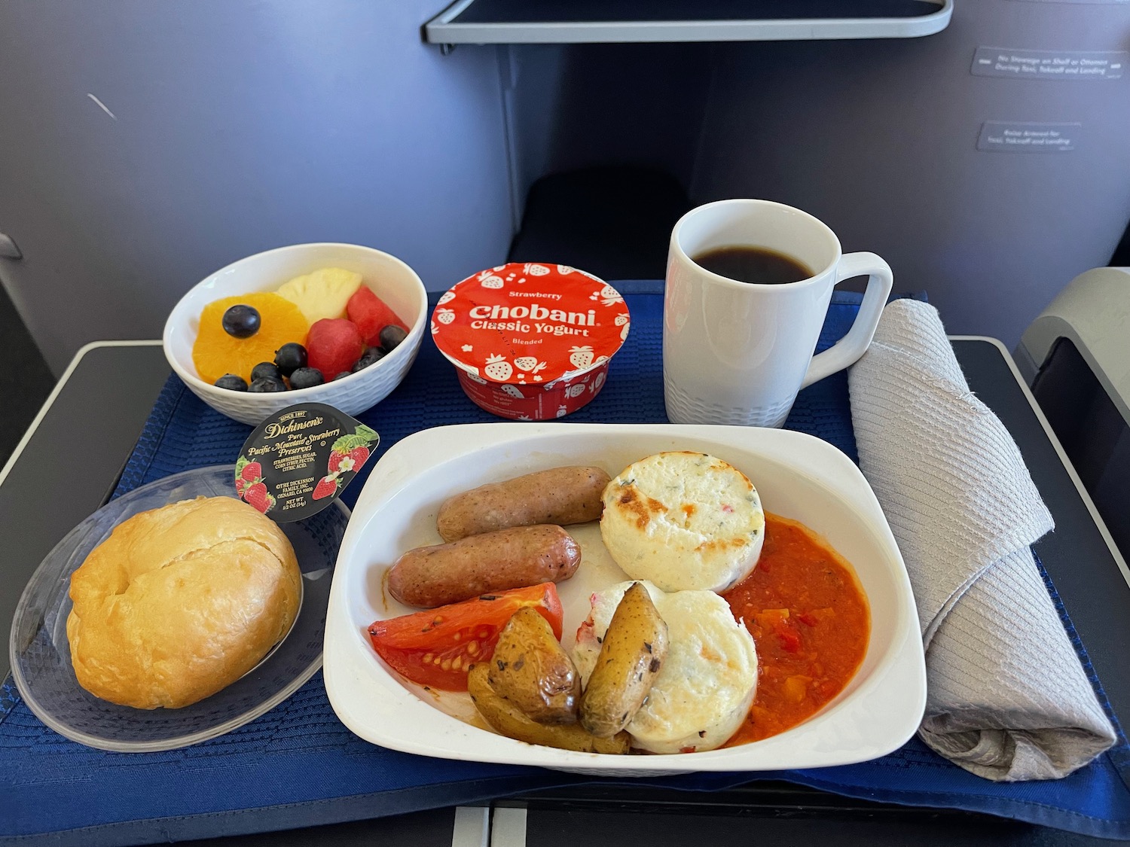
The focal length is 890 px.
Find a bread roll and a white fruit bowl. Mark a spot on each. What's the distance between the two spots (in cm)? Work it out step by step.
Bread roll: pixel (182, 603), depth ≈ 32.0 cm
White fruit bowl: pixel (270, 279), depth ≈ 47.2 cm
Gap in the image plane ≈ 14.2 cm
Depth gap = 47.2 - 32.0 = 15.2 cm
Distance = sqrt(gap in the image plane^2 + depth gap^2) = sqrt(14.2^2 + 15.2^2) = 20.8 cm
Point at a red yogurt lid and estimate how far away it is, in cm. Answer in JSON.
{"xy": [529, 323], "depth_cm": 43.2}
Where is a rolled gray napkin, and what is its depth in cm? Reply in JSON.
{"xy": [971, 562], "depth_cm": 33.3}
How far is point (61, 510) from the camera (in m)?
0.418
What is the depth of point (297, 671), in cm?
33.3
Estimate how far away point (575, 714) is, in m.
0.297
